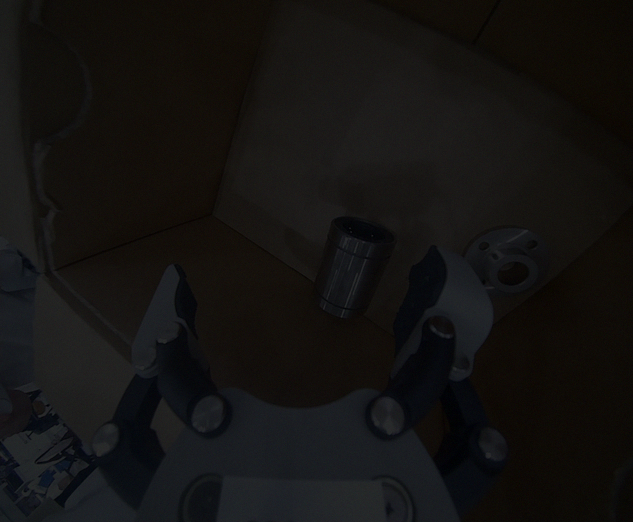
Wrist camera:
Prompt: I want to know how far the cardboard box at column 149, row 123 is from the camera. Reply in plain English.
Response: 6.0 inches, roughly.

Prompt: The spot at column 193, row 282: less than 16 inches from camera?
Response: Yes.

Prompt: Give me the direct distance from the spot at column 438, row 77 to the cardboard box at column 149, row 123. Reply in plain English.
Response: About 7.6 inches, straight-line.

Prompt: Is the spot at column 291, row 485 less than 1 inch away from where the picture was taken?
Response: No.

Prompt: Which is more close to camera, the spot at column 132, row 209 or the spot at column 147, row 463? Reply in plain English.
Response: Closer: the spot at column 147, row 463

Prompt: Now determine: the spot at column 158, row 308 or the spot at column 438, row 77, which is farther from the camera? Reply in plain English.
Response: The spot at column 438, row 77, it's more distant.

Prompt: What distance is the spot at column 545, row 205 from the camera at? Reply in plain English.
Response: Close to 5.8 inches.

